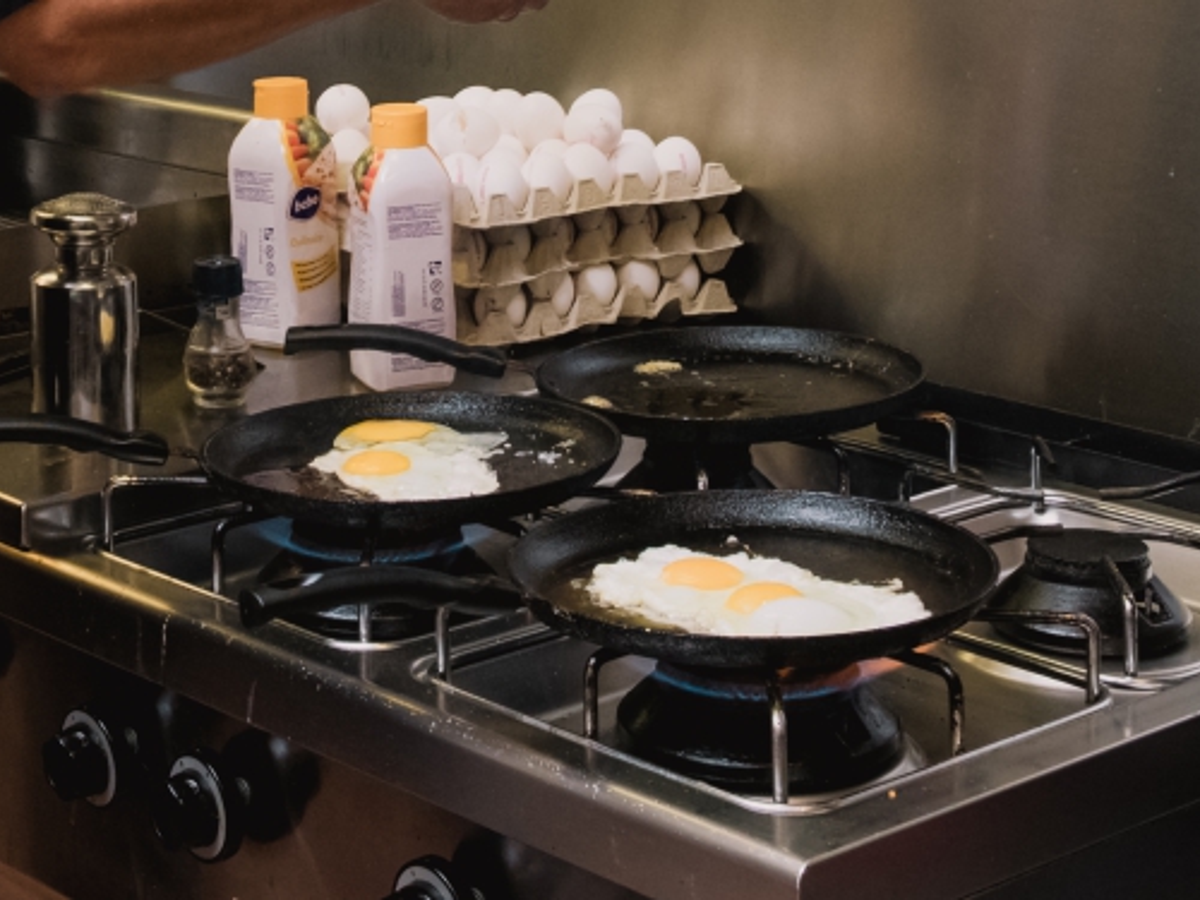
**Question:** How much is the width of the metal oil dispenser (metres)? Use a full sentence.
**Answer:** Measured across, the metal oil dispenser comes to 0.08 meters.

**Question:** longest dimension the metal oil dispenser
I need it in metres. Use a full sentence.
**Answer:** The overall length of the metal oil dispenser works out to 0.18 meters.

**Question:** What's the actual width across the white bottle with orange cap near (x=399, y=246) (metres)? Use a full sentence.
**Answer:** The white bottle with orange cap near (x=399, y=246) is roughly 0.08 meters across.

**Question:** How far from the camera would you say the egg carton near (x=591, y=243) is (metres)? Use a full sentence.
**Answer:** The z-distance from the camera to the egg carton near (x=591, y=243) is 2.73 meters.

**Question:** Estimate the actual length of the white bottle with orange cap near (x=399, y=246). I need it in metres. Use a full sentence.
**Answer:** Based on the photo, the length of the white bottle with orange cap near (x=399, y=246) is estimated at 0.23 meters.

